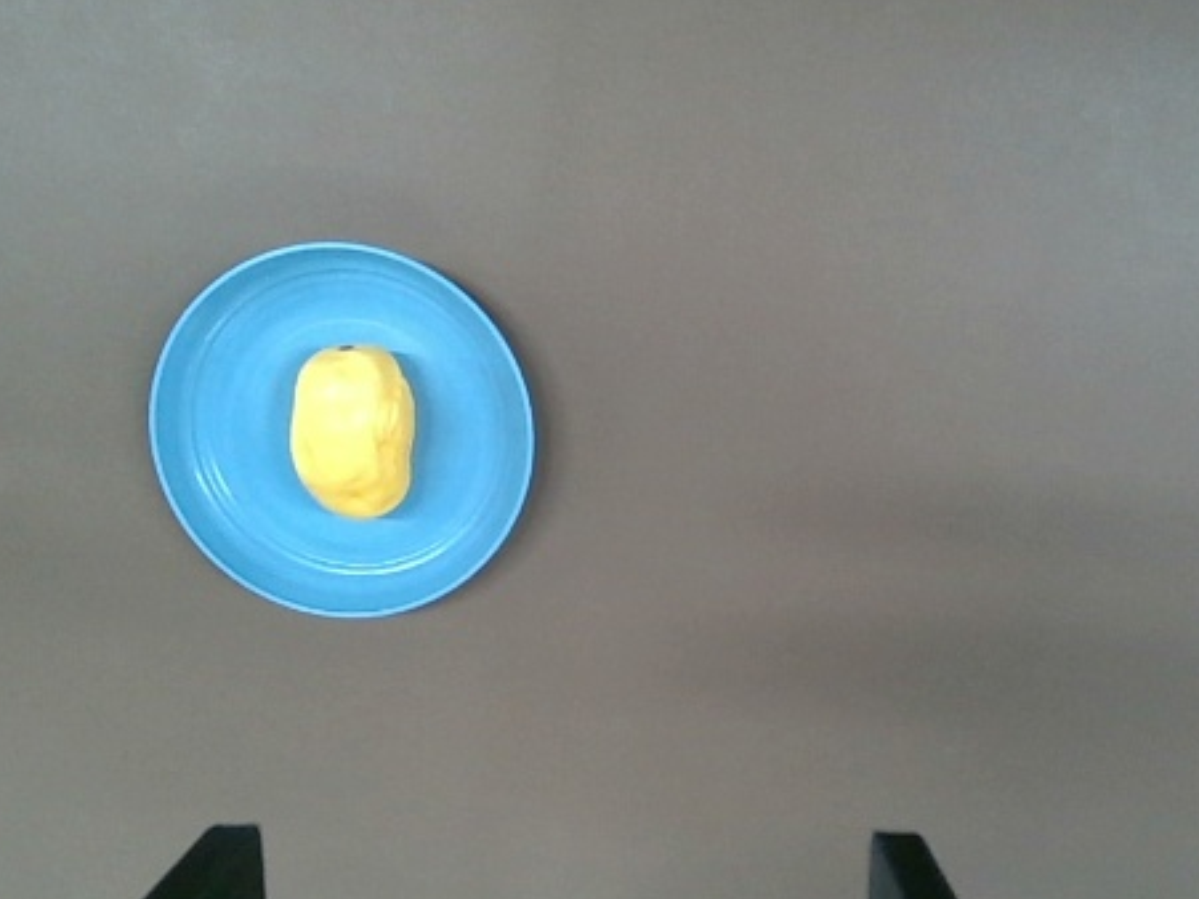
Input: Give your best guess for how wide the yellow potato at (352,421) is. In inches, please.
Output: 2.3
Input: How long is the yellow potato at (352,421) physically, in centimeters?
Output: 8.6
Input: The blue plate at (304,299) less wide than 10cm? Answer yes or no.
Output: No
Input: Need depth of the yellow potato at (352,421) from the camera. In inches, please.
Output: 19.8
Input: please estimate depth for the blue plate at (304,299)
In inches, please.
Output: 21.0
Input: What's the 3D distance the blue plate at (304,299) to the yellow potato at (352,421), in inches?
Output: 3.1
